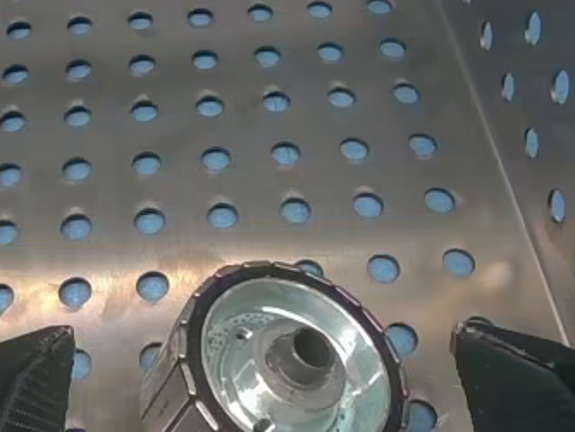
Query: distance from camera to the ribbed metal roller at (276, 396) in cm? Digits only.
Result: 10.0
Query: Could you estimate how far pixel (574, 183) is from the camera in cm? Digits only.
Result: 14.6
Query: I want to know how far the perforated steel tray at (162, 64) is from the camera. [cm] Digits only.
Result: 17.7
